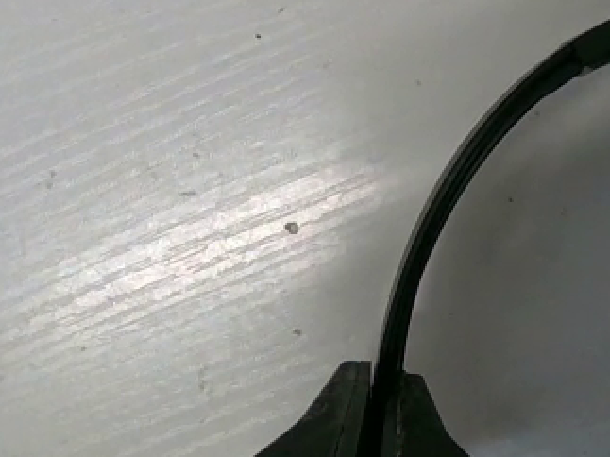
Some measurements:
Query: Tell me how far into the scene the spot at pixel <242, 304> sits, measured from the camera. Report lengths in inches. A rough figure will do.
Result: around 7 inches
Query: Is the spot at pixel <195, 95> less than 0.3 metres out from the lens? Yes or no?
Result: yes
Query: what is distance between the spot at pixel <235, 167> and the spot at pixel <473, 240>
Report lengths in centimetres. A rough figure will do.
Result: around 5 centimetres
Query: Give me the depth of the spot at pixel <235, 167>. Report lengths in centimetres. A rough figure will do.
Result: around 16 centimetres
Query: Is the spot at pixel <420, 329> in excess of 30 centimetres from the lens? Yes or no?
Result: no
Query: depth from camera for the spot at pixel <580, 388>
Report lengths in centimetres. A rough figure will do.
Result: around 16 centimetres
